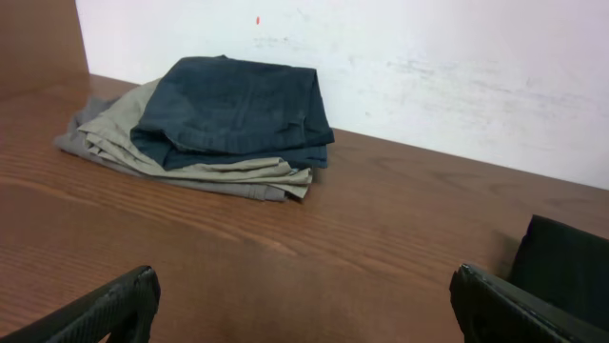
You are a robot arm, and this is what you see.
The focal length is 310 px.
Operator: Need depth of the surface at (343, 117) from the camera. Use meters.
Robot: approx. 0.600 meters
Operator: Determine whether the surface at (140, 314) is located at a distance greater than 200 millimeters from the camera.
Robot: no
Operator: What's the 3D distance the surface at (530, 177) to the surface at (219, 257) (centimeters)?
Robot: approx. 58.5 centimeters
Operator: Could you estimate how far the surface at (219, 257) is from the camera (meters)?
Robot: approx. 0.301 meters
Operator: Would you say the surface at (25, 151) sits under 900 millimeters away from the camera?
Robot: yes
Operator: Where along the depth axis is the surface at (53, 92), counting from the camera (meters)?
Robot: approx. 0.543 meters
